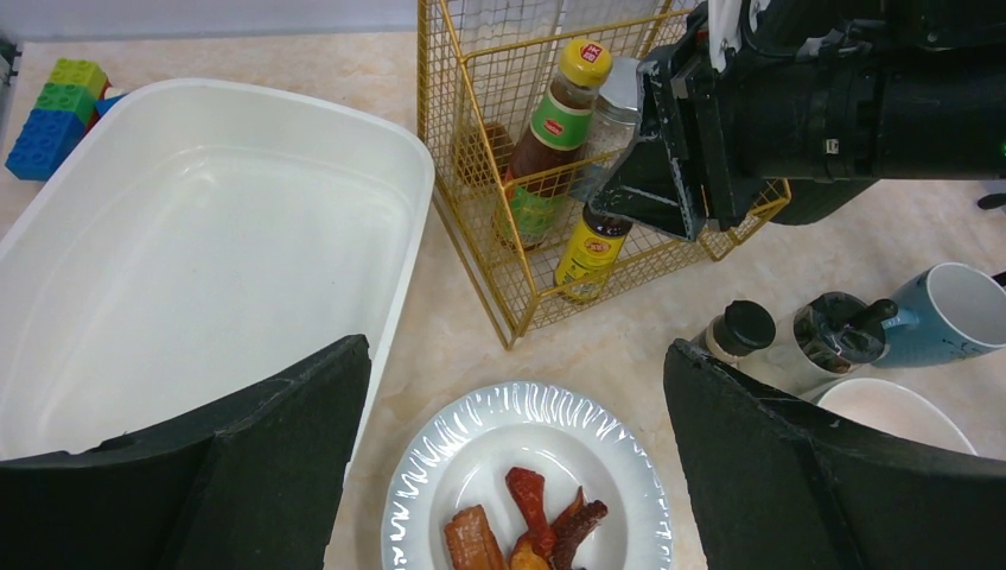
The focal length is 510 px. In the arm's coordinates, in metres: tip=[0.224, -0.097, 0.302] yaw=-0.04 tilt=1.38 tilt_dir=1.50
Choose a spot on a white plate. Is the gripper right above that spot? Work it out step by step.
White plate: pixel (526, 424)
Going straight down, the gripper lands at: (457, 486)
Gap right in the image ≈ 0.050 m
Gap up in the image ≈ 0.046 m
Image right, in the arm's axes = (cos(yaw), sin(yaw)) = (cos(-0.04), sin(-0.04)) = (0.999, -0.040)
Image up, in the arm's axes = (-sin(yaw), cos(yaw)) = (0.040, 0.999)
Move = gap right × image right + gap up × image up = 0.050 × (0.999, -0.040) + 0.046 × (0.040, 0.999) = (0.052, 0.044) m
Goal = tip + move = (0.224, -0.097) + (0.052, 0.044) = (0.276, -0.053) m
Distance to move = √(0.052² + 0.044²) = 0.068 m
Lined up (within 0.02 m)? 0.068 ≥ 0.02, so no
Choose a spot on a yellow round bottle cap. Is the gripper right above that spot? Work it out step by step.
Yellow round bottle cap: pixel (585, 62)
Going straight down, the gripper lands at: (457, 486)
Gap right in the image ≈ 0.053 m
Gap up in the image ≈ 0.216 m
Image right, in the arm's axes = (cos(yaw), sin(yaw)) = (cos(-0.04), sin(-0.04)) = (0.999, -0.040)
Image up, in the arm's axes = (-sin(yaw), cos(yaw)) = (0.040, 0.999)
Move = gap right × image right + gap up × image up = 0.053 × (0.999, -0.040) + 0.216 × (0.040, 0.999) = (0.062, 0.214) m
Goal = tip + move = (0.224, -0.097) + (0.062, 0.214) = (0.286, 0.117) m
Distance to move = √(0.062² + 0.214²) = 0.223 m
Lined up (within 0.02 m)? 0.223 ≥ 0.02, so no
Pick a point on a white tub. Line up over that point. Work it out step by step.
White tub: pixel (211, 244)
Going straight down, the gripper lands at: (457, 486)
Gap right in the image ≈ -0.232 m
Gap up in the image ≈ 0.200 m
Image right, in the arm's axes = (cos(yaw), sin(yaw)) = (cos(-0.04), sin(-0.04)) = (0.999, -0.040)
Image up, in the arm's axes = (-sin(yaw), cos(yaw)) = (0.040, 0.999)
Move = gap right × image right + gap up × image up = -0.232 × (0.999, -0.040) + 0.200 × (0.040, 0.999) = (-0.224, 0.209) m
Goal = tip + move = (0.224, -0.097) + (-0.224, 0.209) = (0.000, 0.112) m
Distance to move = √((-0.224)² + 0.209²) = 0.306 m
Lined up already (within 0.02 m)? 0.306 ≥ 0.02, so no
